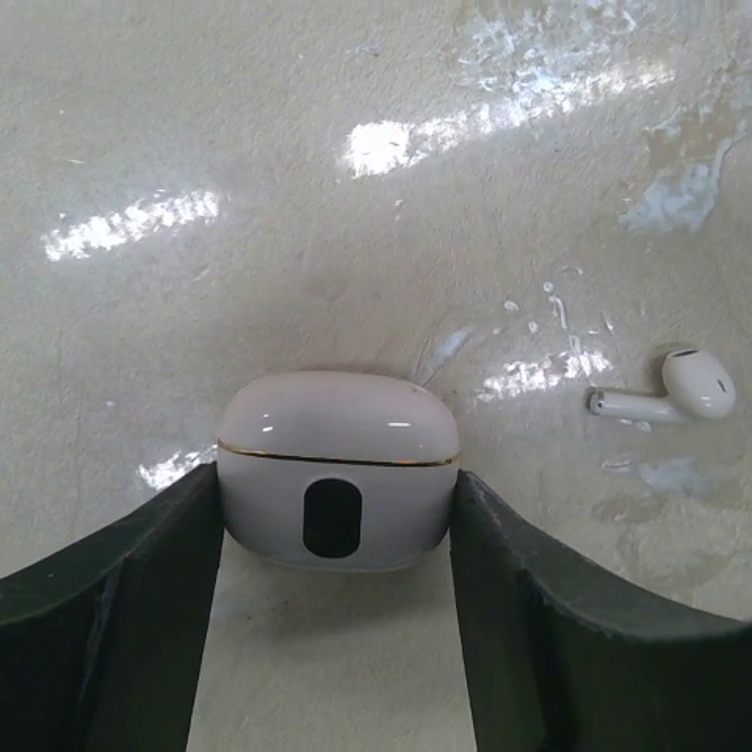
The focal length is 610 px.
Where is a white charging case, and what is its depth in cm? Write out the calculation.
Location: (337, 462)
Edge pixels: (218, 461), (455, 481)
Size in pixels = sqrt((455 - 218)^2 + (481 - 461)^2) = 238 px
True size: about 5.1 cm
Distance from the camera = focal length * true size / size in pixels = 610 * 5.1 / 238 = 13.1 cm
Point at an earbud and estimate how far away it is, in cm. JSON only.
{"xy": [699, 384], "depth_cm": 14.0}
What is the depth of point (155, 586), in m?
0.096
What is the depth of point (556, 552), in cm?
9.3
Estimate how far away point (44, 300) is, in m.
0.148
